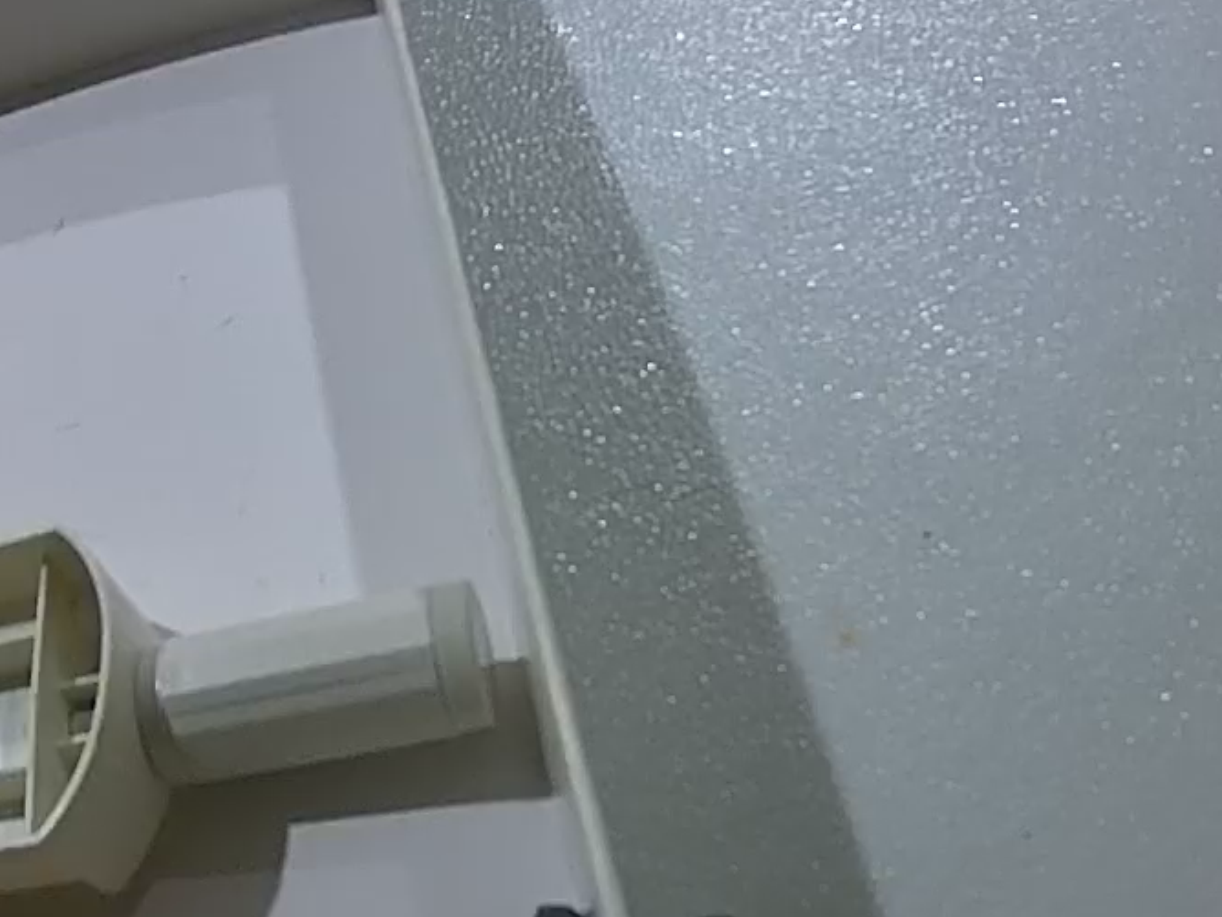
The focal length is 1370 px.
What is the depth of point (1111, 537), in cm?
19.7
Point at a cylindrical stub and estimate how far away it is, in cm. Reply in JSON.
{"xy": [381, 672], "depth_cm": 16.7}
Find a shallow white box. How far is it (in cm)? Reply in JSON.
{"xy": [44, 202], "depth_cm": 24.6}
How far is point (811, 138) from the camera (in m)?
0.240
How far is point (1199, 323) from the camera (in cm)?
21.6
